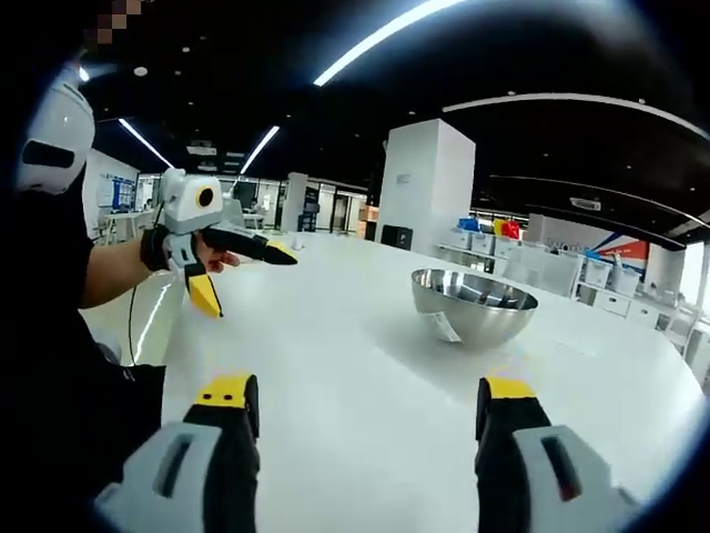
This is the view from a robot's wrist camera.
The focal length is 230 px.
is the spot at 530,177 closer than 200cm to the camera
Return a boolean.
False
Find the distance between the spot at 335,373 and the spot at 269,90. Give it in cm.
About 376.8cm.
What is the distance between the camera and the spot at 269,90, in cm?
About 246.0cm.
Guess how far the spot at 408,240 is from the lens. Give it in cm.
About 301.0cm.
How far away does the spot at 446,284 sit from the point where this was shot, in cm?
About 38.6cm.
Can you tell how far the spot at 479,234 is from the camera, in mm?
About 2404mm.
